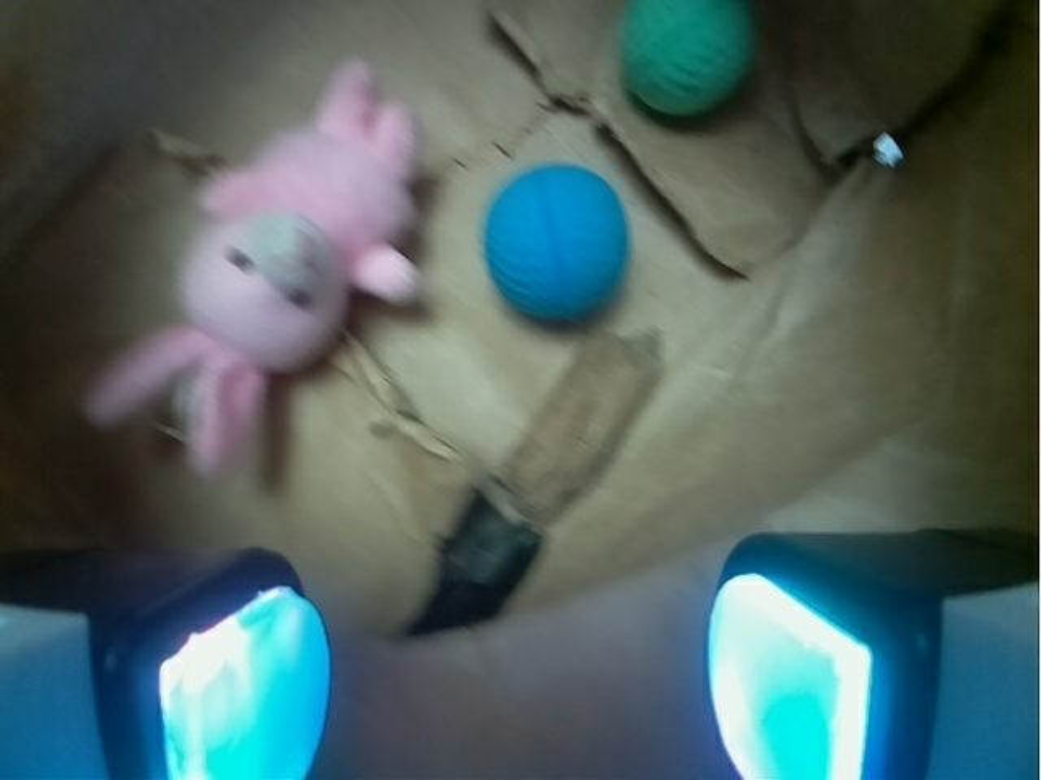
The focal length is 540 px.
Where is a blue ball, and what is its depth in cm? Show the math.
Location: (555, 231)
Edge pixels: (557, 164), (557, 322)
Apparent size = 322 − 164 = 158 px
True size ≈ 4.0 cm
Distance from the camera = focal length × true size ÷ apparent size = 540 × 4.0 ÷ 158 = 13.7 cm
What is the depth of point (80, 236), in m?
0.146
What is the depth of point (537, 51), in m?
0.164
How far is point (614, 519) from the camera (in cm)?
15.1
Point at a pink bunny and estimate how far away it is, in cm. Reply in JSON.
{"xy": [304, 223], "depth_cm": 11.9}
